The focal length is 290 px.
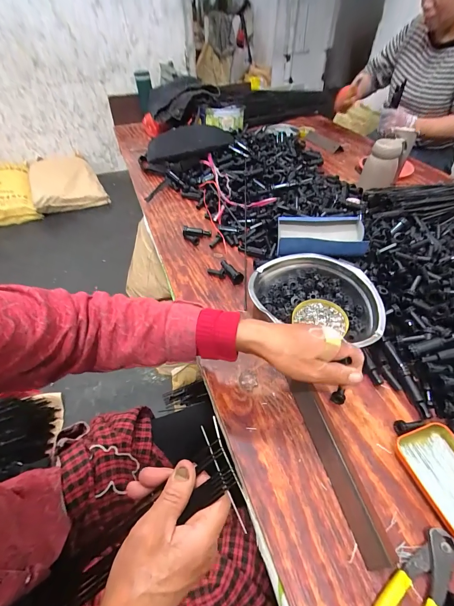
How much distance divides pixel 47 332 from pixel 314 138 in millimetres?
1241

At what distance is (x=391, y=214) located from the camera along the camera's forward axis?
645 millimetres

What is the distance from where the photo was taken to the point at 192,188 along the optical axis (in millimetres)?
822

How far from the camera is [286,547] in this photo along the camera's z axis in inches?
11.75

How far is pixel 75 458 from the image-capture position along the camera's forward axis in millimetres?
490

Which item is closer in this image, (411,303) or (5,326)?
(5,326)

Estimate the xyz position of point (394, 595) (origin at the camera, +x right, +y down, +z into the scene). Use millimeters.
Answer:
(156, 272, 269)

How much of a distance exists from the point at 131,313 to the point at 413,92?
1.52 m

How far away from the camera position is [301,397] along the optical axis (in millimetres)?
401

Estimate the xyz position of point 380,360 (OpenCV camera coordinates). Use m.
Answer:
(0.229, 0.086, 0.432)

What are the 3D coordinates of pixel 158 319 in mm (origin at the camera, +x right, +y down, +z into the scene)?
(-78, 19, 332)

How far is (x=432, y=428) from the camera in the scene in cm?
36.9

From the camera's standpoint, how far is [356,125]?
2.37 metres

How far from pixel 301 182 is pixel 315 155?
0.31m

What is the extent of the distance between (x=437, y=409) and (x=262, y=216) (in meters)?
0.48

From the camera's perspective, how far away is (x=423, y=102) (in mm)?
1192

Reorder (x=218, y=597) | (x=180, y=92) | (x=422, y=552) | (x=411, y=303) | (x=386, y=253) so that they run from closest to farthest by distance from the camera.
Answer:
(x=422, y=552)
(x=218, y=597)
(x=411, y=303)
(x=386, y=253)
(x=180, y=92)

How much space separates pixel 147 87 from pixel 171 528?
54.38 inches

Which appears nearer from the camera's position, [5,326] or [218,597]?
[5,326]

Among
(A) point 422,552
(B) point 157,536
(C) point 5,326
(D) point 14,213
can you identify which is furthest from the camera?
(D) point 14,213

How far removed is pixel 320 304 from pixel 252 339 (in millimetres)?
215

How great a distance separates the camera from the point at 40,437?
3.450 feet

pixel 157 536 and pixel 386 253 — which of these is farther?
pixel 386 253
